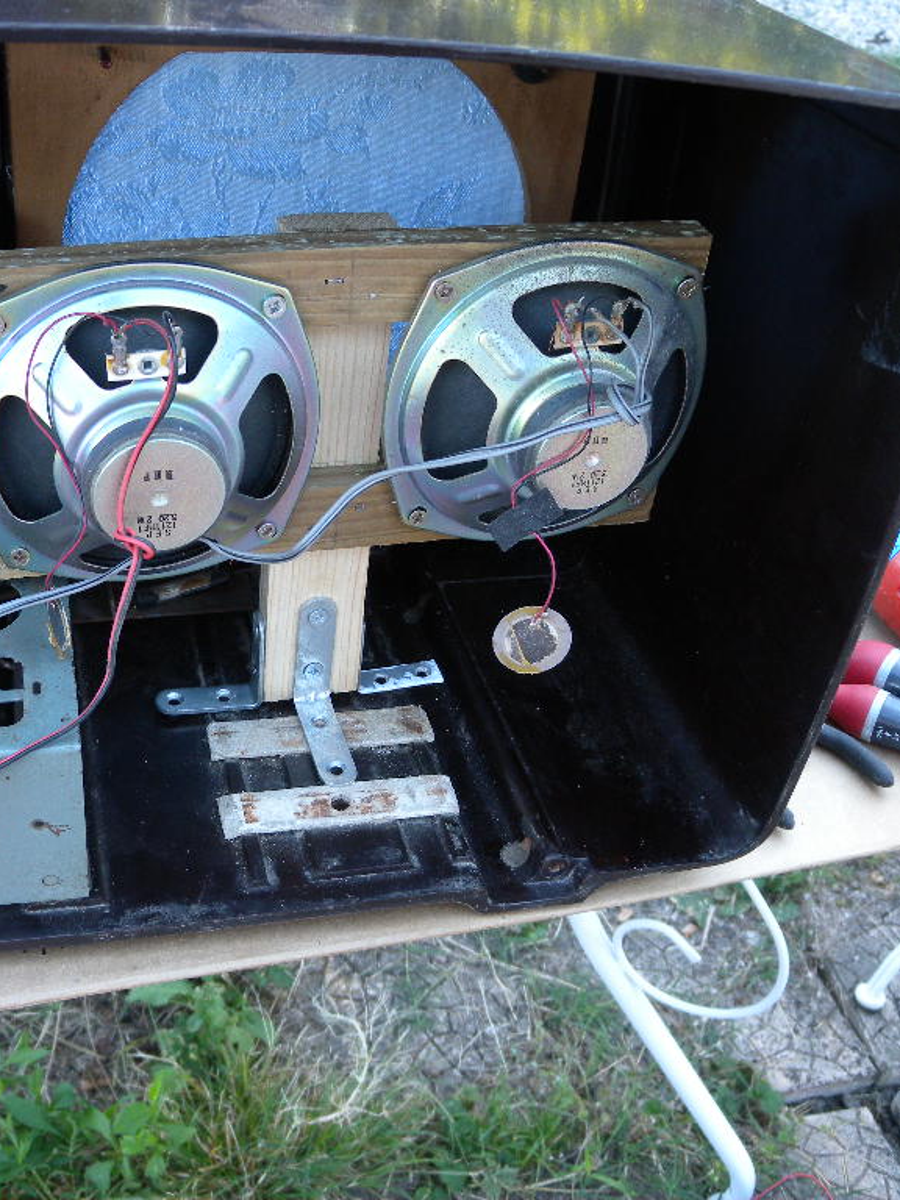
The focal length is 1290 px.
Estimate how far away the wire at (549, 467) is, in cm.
43.4
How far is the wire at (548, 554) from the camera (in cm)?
43.6
